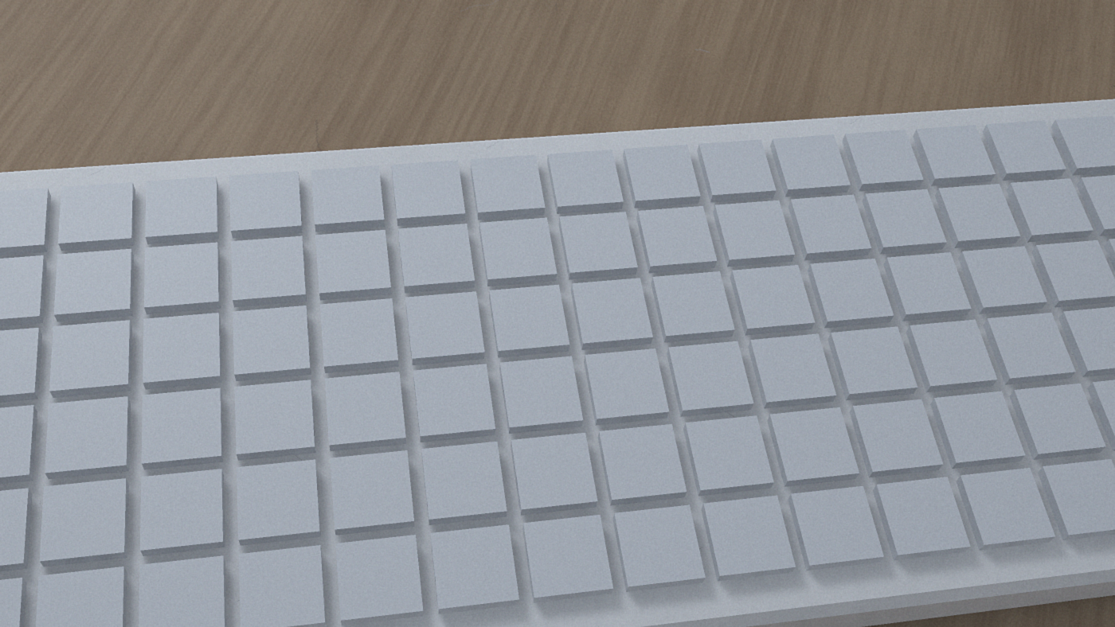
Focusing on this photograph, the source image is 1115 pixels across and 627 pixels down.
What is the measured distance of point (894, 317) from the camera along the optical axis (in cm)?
30.6

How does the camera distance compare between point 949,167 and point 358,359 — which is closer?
point 358,359

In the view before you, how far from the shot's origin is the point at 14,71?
1.123 feet

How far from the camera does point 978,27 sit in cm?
37.9

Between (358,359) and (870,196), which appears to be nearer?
(358,359)

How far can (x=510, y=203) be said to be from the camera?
0.311 meters

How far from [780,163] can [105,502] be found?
6.88 inches

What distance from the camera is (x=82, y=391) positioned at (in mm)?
278

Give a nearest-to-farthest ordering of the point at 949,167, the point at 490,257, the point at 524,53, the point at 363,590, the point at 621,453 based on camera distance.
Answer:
the point at 363,590 → the point at 621,453 → the point at 490,257 → the point at 949,167 → the point at 524,53

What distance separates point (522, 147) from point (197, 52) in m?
0.096

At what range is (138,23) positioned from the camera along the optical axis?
1.163 ft

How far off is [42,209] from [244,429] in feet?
0.246

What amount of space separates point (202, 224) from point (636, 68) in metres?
0.128

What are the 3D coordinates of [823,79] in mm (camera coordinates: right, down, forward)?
(74, -65, 363)

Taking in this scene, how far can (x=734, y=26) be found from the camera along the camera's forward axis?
0.371m

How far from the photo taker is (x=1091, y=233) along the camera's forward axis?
324 millimetres

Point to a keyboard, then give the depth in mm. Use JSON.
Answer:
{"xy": [568, 379], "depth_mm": 287}

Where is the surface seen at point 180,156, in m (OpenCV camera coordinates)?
(-0.095, -0.040, 0.332)
